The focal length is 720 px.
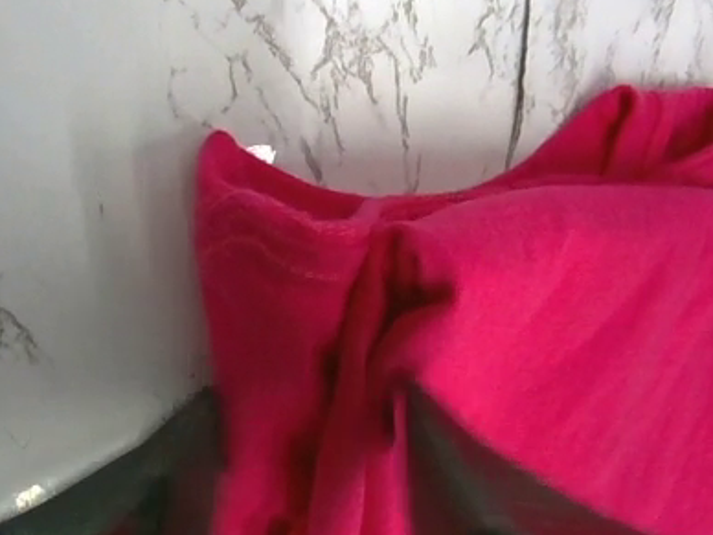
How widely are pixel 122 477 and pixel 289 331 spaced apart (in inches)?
2.04

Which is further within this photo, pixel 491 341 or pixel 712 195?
pixel 712 195

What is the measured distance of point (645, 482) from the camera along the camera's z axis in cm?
25.3

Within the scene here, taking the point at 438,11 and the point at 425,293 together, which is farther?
the point at 438,11

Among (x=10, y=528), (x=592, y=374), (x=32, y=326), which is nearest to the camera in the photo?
(x=10, y=528)

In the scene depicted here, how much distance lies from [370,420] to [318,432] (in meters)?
0.01

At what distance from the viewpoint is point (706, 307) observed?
235 millimetres

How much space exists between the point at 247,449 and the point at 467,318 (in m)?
0.05

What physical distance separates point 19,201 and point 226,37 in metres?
0.05

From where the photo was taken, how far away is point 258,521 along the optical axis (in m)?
0.15

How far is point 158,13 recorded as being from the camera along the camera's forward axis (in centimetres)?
12.8

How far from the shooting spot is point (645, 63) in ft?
0.79

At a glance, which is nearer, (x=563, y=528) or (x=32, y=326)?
(x=563, y=528)

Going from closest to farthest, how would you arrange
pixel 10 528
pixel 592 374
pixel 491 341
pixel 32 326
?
pixel 10 528
pixel 32 326
pixel 491 341
pixel 592 374

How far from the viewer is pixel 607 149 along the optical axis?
224 millimetres

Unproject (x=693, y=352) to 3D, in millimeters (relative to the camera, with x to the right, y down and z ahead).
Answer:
(114, 29, 248)

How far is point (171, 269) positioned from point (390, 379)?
0.158 ft

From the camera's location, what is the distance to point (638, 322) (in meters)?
0.21

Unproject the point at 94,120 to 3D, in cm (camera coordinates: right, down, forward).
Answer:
(-4.5, -2.5, 12.4)

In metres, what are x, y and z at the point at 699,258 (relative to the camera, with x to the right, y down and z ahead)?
(0.101, -0.002, 0.218)

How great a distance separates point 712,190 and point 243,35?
0.16m

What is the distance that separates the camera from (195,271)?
144 mm

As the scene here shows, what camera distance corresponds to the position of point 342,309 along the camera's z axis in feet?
0.45
